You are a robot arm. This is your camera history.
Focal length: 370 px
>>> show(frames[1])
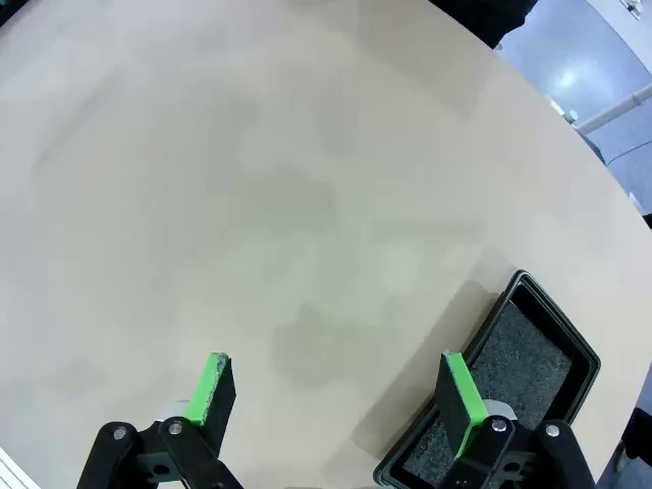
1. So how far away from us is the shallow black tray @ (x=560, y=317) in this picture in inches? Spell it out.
ten inches
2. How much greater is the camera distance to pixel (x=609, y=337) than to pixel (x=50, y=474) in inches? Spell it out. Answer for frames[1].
four inches
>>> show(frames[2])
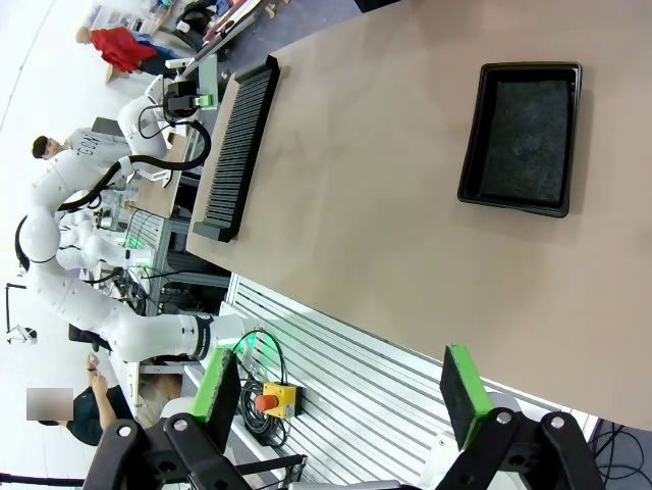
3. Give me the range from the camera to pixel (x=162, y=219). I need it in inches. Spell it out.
seventy-three inches
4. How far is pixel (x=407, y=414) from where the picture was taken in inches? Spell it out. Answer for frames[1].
ten inches
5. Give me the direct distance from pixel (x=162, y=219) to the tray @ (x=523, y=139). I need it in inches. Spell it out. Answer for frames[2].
seventy-three inches
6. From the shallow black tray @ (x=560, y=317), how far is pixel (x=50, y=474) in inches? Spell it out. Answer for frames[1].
eighteen inches
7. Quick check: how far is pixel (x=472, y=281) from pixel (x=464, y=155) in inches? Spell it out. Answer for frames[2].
seven inches
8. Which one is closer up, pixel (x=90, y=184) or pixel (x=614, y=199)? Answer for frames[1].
pixel (x=90, y=184)
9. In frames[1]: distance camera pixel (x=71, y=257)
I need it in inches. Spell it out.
nine inches
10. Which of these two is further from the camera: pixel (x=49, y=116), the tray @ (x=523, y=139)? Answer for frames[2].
pixel (x=49, y=116)
